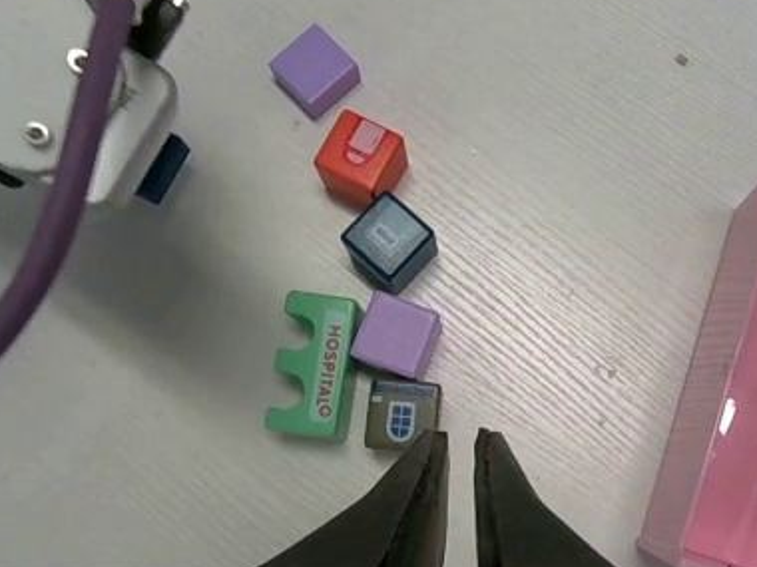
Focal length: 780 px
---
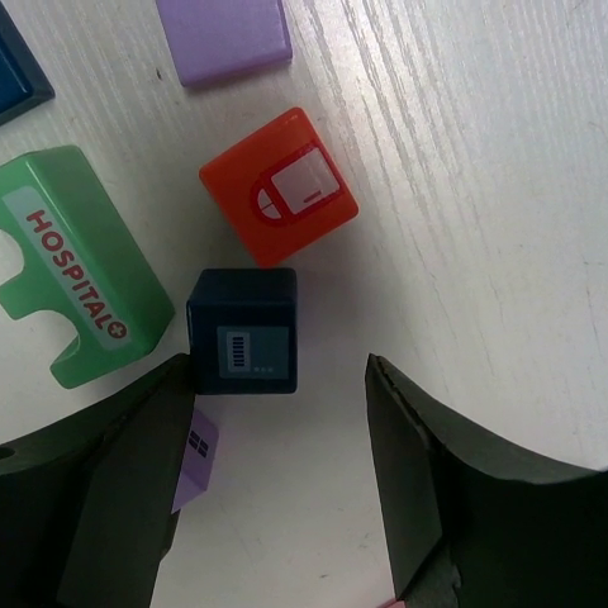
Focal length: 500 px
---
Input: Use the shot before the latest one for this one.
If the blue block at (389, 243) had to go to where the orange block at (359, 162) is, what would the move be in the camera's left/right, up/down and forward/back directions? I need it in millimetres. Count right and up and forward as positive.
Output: [-14, +36, +4]
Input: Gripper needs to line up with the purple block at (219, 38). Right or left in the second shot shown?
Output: left
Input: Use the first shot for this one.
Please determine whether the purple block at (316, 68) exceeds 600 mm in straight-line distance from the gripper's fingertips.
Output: No.
